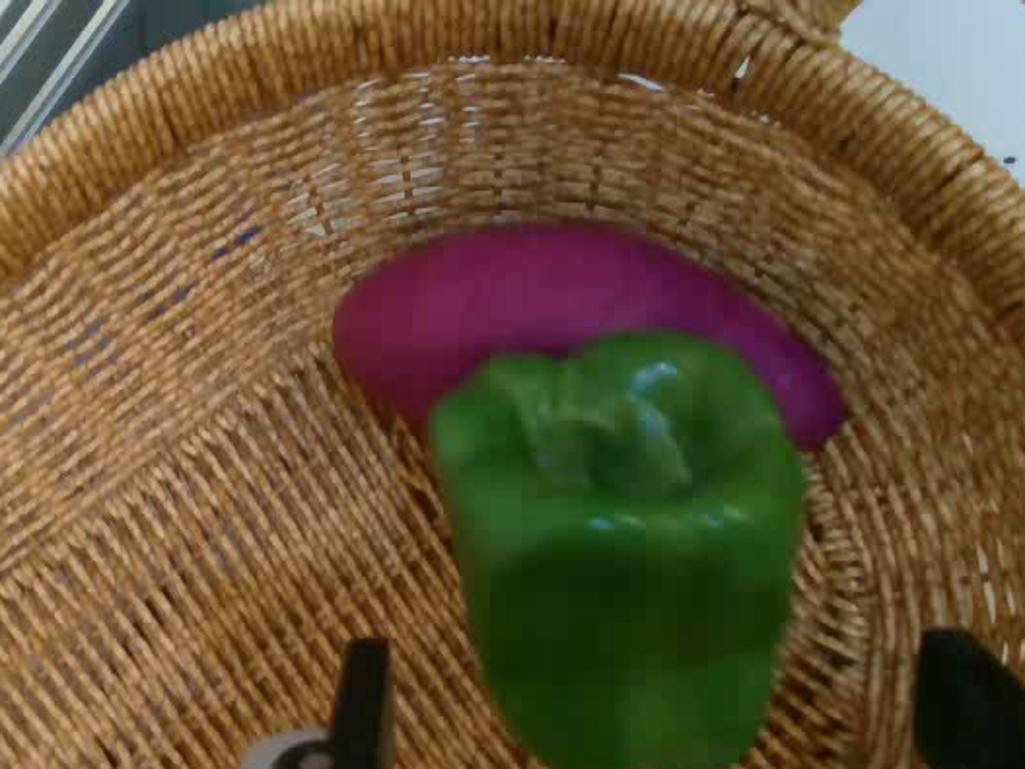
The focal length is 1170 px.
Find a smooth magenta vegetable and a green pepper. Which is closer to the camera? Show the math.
Smooth magenta vegetable: pixel (463, 300), depth ≈ 25.1 cm
Green pepper: pixel (625, 477), depth ≈ 20.7 cm
Comparison: 20.7 < 25.1
Answer: green pepper
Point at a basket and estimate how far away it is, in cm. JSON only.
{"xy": [109, 514], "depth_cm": 30.4}
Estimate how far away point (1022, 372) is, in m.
0.23
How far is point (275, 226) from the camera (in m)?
0.29
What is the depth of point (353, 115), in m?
0.27
